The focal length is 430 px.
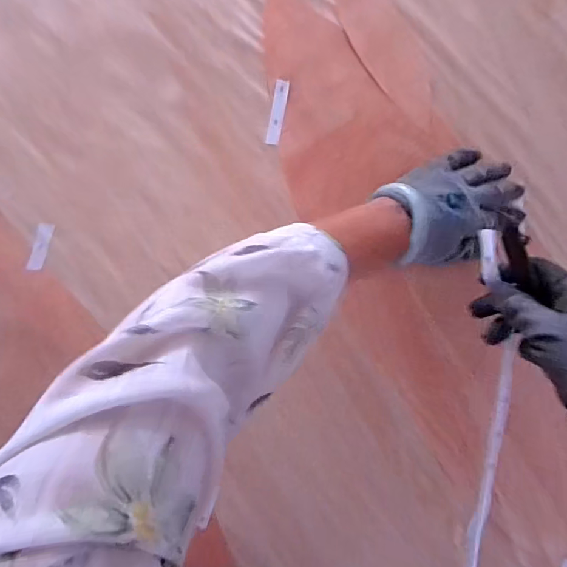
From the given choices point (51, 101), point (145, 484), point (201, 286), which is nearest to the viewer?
point (145, 484)

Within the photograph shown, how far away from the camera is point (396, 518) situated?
417 mm

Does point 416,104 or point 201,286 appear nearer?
point 201,286

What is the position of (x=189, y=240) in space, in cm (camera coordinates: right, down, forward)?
(-9.1, -4.2, 42.0)

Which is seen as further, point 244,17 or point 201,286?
point 244,17

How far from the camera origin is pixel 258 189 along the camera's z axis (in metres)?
0.428

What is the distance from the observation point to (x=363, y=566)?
1.351 feet

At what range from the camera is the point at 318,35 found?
0.432 m

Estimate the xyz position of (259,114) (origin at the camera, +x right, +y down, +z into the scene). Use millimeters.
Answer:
(-24, -167, 427)

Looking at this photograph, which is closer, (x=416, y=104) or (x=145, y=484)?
(x=145, y=484)

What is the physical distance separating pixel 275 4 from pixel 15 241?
0.342 metres

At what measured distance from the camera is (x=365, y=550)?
16.18 inches

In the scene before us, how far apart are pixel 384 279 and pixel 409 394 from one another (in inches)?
4.62

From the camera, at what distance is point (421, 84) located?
440mm

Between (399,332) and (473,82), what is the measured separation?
274mm

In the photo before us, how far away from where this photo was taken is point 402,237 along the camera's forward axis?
1.201 feet

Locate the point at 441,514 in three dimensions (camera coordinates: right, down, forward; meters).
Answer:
(0.155, 0.227, 0.425)

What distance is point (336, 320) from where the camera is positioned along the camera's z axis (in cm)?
41.8

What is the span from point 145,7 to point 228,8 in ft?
0.261

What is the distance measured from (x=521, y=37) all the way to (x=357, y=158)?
0.750ft

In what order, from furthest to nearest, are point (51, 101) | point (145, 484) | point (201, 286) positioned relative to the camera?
point (51, 101) > point (201, 286) > point (145, 484)

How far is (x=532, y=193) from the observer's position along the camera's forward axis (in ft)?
1.498

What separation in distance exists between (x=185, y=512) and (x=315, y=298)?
144 millimetres
